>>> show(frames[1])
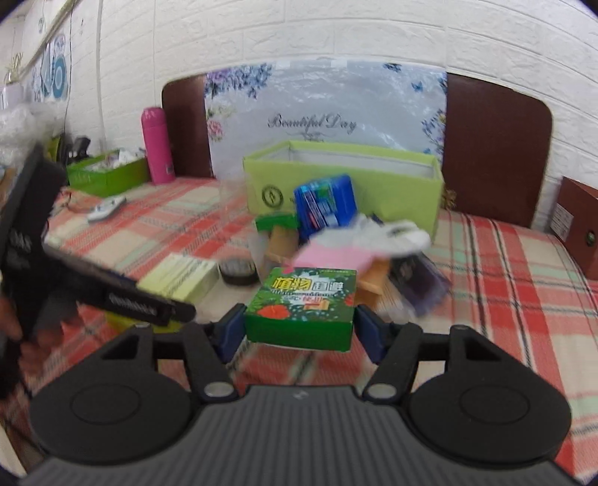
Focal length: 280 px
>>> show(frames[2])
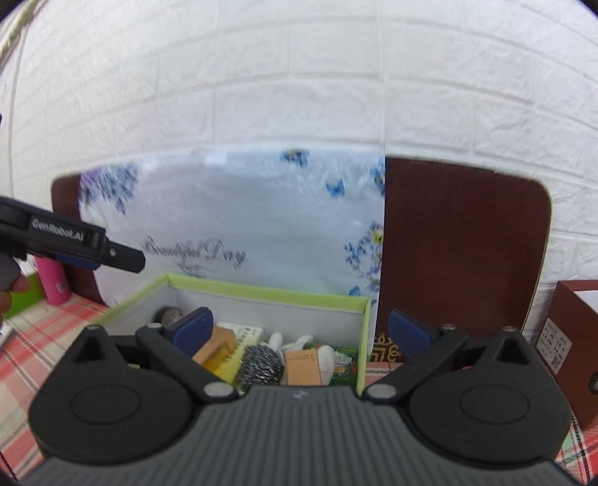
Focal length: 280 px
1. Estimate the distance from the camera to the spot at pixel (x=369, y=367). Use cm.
30.7 centimetres.
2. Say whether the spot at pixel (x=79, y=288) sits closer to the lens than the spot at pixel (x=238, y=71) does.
No.
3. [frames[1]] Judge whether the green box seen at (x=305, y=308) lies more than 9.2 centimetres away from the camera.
Yes.
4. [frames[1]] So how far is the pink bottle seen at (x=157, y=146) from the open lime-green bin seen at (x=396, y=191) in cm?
Somewhere around 54.9 centimetres.
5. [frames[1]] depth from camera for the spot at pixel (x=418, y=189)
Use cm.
About 30.7 centimetres.
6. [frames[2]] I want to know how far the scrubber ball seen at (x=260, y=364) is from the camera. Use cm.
Close to 25.9 centimetres.
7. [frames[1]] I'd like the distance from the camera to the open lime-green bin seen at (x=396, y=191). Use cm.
Somewhere near 31.9 centimetres.
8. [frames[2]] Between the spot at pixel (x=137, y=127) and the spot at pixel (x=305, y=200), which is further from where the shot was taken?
The spot at pixel (x=137, y=127) is farther.
